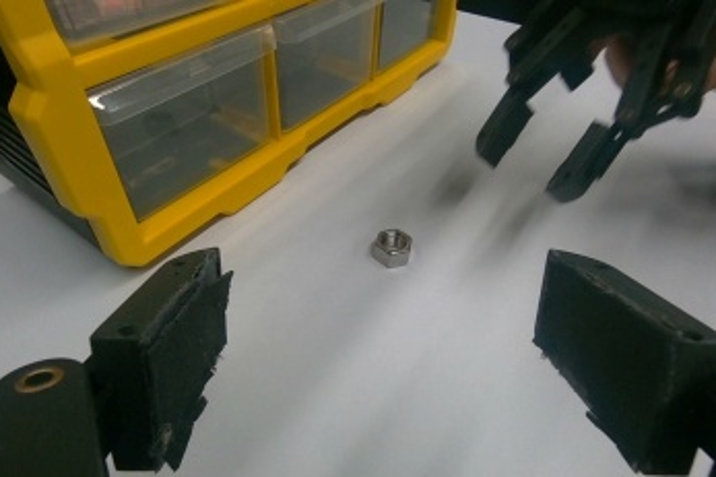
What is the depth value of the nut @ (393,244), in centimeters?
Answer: 27.3 centimeters.
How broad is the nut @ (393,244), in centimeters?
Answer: 2.2 centimeters.
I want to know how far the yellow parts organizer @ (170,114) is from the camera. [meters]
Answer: 0.238 meters.
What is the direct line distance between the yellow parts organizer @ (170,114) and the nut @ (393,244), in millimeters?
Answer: 145 millimeters.
